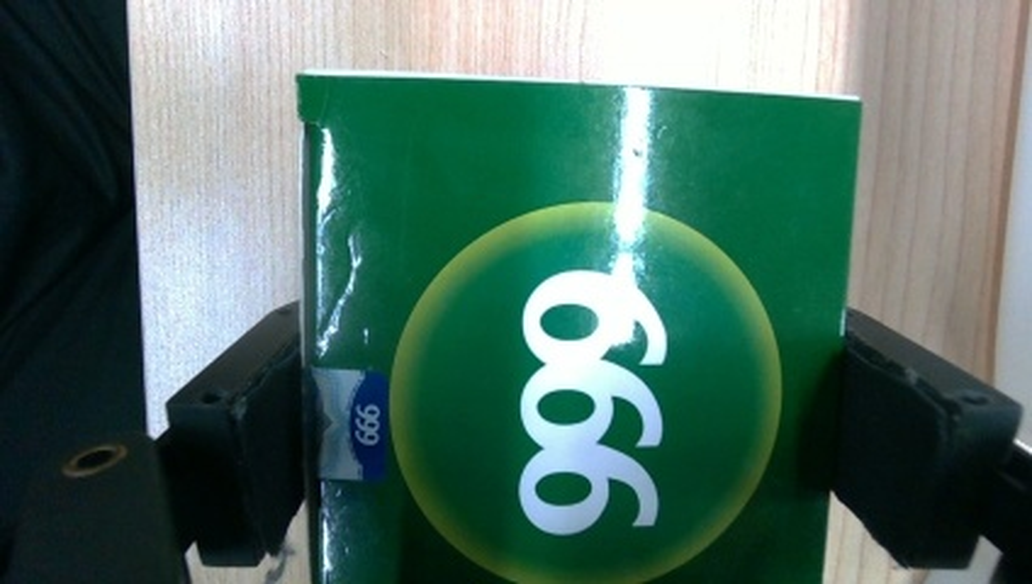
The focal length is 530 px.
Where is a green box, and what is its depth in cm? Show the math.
Position in the image: (578, 237)
Opposite edges: (306, 327), (842, 329)
Apparent size = √((842 - 306)² + (329 - 327)²) = 536 px
Real size ≈ 6.5 cm
Depth = focal length · real size / apparent size = 530 · 6.5 / 536 = 6.4 cm
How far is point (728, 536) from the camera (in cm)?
7.7
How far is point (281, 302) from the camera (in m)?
0.142
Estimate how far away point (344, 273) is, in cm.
6.1
